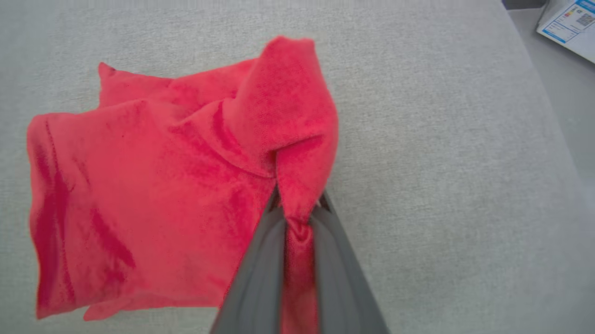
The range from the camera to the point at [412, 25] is 21.0 centimetres.
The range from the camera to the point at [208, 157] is 13.3 centimetres.
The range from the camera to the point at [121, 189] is 14.3 centimetres.
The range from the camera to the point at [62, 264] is 14.2 centimetres.
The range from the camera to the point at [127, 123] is 14.1 centimetres.
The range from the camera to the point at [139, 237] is 14.4 centimetres.
